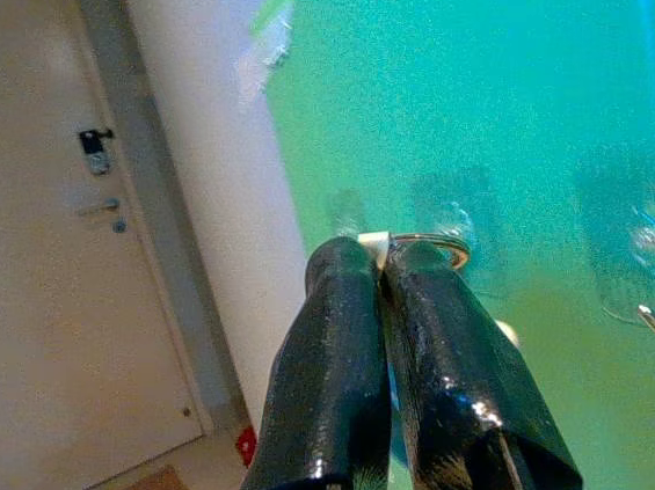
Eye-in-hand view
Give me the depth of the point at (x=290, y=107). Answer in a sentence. I'd say 32.8 cm.
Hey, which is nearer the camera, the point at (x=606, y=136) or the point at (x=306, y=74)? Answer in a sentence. The point at (x=606, y=136) is nearer.
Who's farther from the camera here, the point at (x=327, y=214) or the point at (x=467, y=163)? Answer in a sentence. The point at (x=327, y=214) is the farther one.
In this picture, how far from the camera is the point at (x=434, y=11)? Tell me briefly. 16.6 cm or so.
